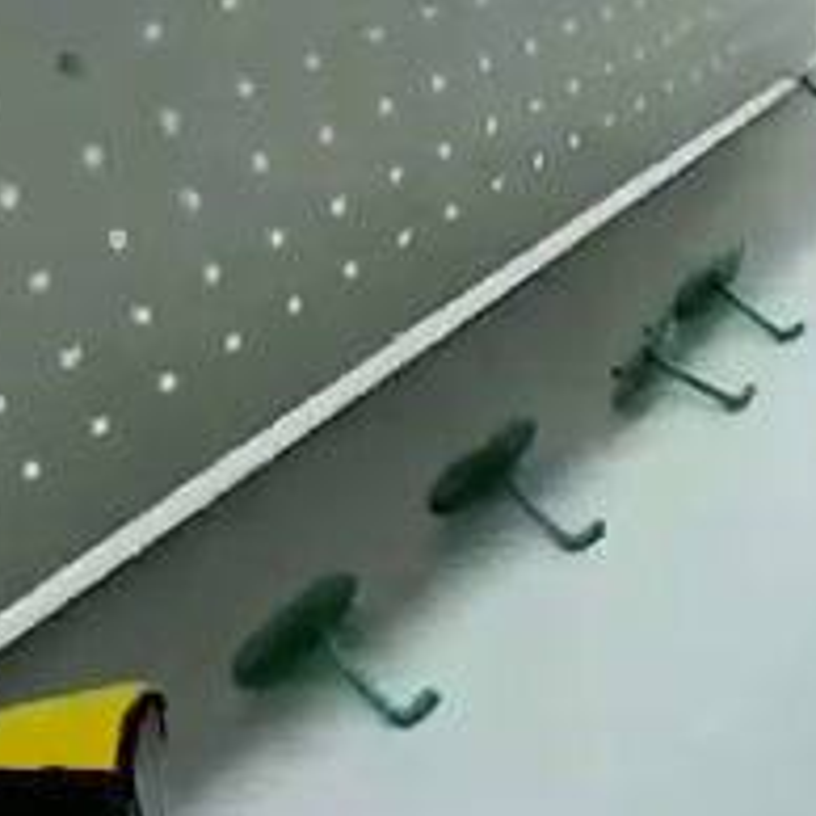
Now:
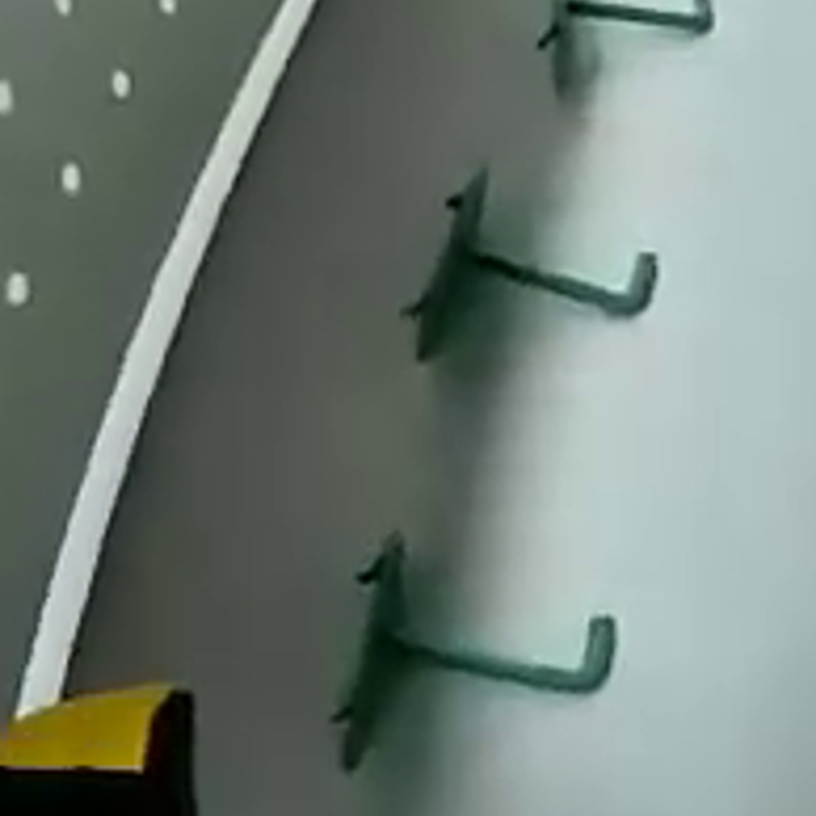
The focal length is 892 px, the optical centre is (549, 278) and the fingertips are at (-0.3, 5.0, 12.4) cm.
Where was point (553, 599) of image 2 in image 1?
[418, 670]
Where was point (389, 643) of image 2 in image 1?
[314, 632]
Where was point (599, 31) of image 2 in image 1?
[666, 382]
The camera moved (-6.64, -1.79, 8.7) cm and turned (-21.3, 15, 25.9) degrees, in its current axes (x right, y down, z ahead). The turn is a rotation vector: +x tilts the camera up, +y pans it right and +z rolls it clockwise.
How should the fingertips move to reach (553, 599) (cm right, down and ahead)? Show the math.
In image 1: (418, 670)
Lens distortion: significant, but it mostly cancels in the depth
Without the rotation = (418, 670) rotated by (21.3, -15, -25.9) degrees = (305, 402)
Shift in x = 305 - 553 = -248 px
Pixels from centre = 305 - 549 = -244 px
Depth = (focal length · move right - pixels from centre · move ahead) / shift = (892 · (-6.64) - (-244) · 8.7) / (-248) = (-5922.88 - (-2122.8)) / (-248) = -3800.08 / (-248) = 15.3 cm
Right of the camera ≈ 0.1 cm
Down from the camera ≈ 5.8 cm
Offset = (right, down, depth) - fingertips = (0.1, 5.8, 15.3) - (-0.3, 5.0, 12.4) = (0.4, 0.8, 2.9) cm
Would closing now pinch that exact spot? no
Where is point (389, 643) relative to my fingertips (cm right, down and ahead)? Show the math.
In image 1: (314, 632)
Lens distortion: too large to triangulate
Depth by eye ≈ 15.5 cm
Right of the camera ≈ -3.0 cm
Down from the camera ≈ 6.8 cm
Offset = (right, down, depth) - fingertips = (-3.0, 6.8, 15.5) - (-0.3, 5.0, 12.4) = (-2.7, 1.8, 3.1) cm
Would closing now pinch that exact spot? no
